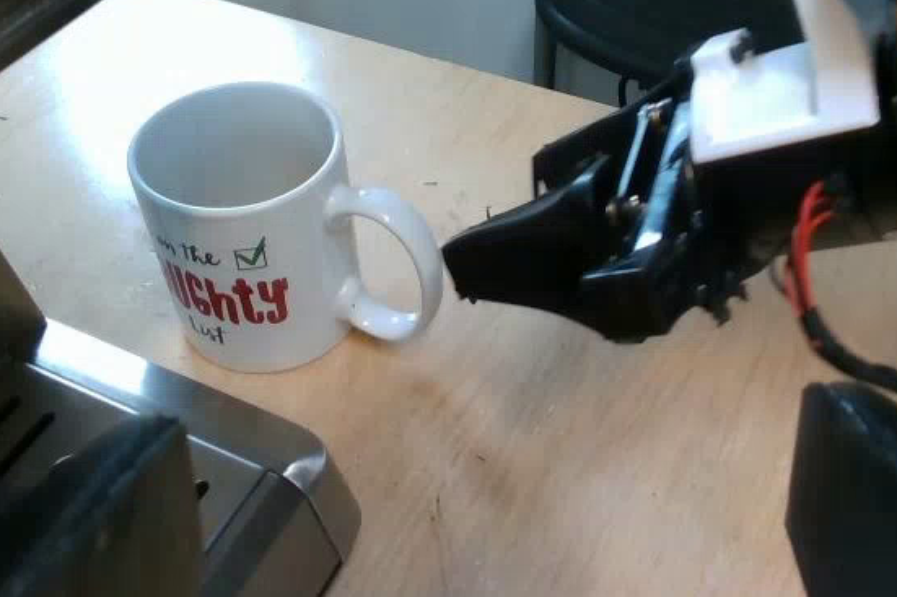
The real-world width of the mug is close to 9.0 cm.
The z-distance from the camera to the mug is 35.1 cm.
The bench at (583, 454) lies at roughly 38.5 cm from the camera.
